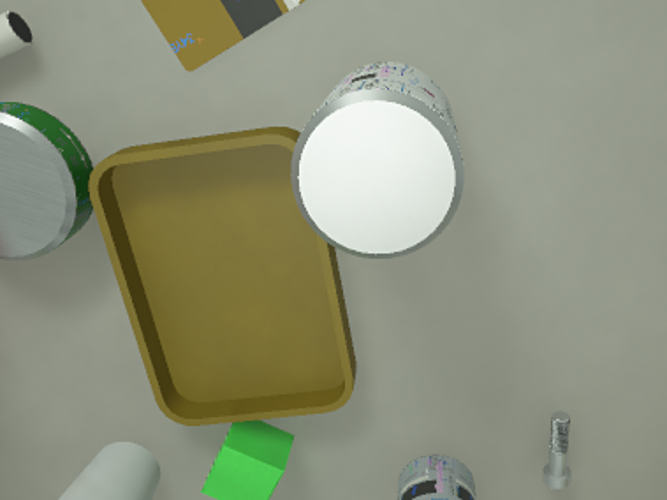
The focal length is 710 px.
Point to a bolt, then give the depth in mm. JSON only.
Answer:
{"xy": [558, 453], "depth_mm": 449}

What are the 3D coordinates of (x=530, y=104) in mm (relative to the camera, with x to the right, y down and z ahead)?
(109, -80, 391)

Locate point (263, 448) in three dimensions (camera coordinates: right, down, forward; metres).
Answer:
(-0.045, 0.128, 0.459)

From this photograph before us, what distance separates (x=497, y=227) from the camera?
0.417 m

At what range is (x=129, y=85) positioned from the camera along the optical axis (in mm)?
414

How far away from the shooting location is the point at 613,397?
447 millimetres

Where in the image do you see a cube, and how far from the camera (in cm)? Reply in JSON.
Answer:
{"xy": [249, 465], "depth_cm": 44.7}

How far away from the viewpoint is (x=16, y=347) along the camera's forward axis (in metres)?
0.484

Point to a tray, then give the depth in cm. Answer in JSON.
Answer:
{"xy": [226, 279], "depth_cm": 44.6}

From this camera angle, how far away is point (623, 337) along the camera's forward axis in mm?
432

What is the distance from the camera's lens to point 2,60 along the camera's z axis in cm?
41.8

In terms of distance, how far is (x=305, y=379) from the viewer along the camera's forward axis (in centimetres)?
46.5

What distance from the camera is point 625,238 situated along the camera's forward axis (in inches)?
16.14

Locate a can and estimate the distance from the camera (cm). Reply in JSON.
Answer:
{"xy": [379, 162], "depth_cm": 30.0}

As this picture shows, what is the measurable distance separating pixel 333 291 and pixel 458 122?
0.120 meters
